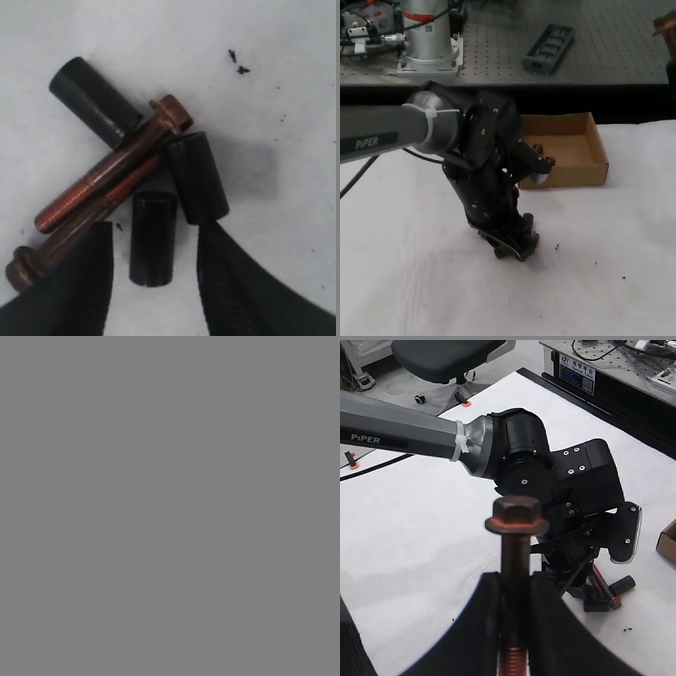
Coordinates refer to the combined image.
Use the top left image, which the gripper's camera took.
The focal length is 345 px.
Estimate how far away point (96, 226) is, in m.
0.109
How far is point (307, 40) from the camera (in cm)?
14.3
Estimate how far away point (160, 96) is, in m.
0.142
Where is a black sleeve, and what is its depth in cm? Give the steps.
Position in the image: (153, 235)
Opposite edges: (150, 286), (155, 191)
Apparent size = √((155 − 150)² + (286 − 191)²) = 95 px
Real size ≈ 3.6 cm
Distance = focal length × real size ÷ apparent size = 345 × 3.6 ÷ 95 = 13.1 cm
